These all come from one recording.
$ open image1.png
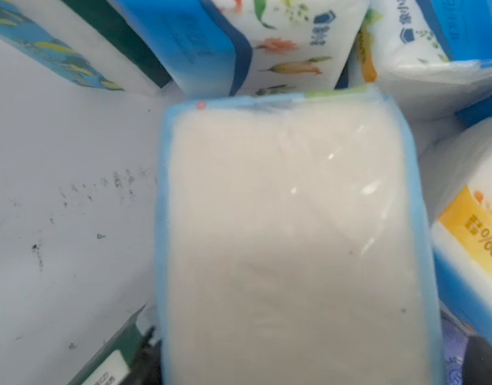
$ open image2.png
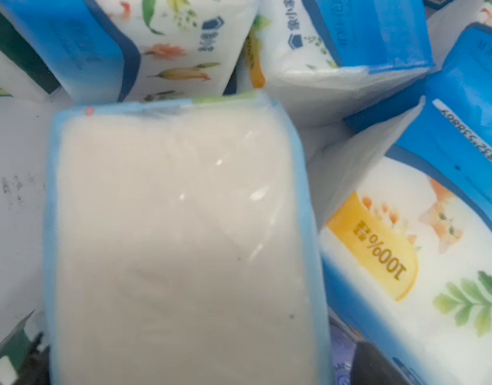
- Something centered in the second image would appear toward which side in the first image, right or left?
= right
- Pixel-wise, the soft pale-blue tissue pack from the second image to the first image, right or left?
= right
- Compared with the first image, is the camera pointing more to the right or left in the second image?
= right
